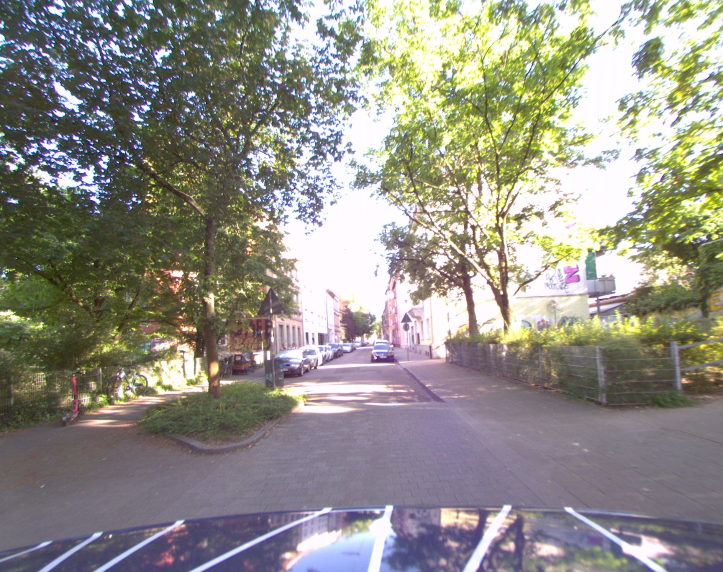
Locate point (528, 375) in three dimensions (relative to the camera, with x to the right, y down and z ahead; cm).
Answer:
(462, 243, 902)

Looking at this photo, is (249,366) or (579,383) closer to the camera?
(579,383)

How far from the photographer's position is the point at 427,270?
20101mm

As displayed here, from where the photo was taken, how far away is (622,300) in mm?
25490

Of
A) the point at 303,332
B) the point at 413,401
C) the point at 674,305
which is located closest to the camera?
the point at 413,401

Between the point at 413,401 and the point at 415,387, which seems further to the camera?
the point at 415,387

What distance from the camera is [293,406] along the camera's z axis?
26.4 ft

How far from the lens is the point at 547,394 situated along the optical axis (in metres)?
8.11

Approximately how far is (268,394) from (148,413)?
12.4 ft

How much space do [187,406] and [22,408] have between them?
3.59 m

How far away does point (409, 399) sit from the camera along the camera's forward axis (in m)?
10.1

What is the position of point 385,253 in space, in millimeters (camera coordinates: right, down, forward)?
(1245, -1542, 17430)

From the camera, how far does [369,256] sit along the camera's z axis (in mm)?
20035

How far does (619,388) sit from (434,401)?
4632 millimetres

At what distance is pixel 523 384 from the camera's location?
9.30 meters

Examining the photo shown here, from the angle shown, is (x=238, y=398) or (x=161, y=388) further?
(x=161, y=388)

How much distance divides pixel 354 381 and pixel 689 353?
11.6 metres

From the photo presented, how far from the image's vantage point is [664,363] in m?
6.22

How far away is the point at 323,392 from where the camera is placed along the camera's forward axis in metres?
12.2

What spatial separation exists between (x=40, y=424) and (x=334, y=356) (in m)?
27.2

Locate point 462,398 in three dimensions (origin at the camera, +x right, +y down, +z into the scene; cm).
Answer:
(272, 300, 885)

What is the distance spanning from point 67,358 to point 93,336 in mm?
992

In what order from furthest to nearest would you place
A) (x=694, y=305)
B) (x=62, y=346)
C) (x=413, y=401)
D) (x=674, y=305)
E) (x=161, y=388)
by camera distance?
(x=674, y=305), (x=694, y=305), (x=161, y=388), (x=62, y=346), (x=413, y=401)
